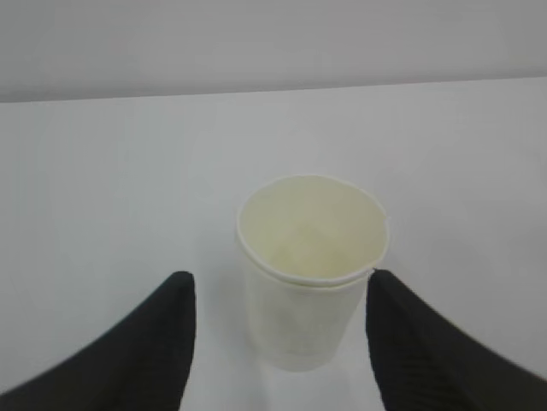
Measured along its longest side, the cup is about 0.097 m.
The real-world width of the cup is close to 0.062 m.
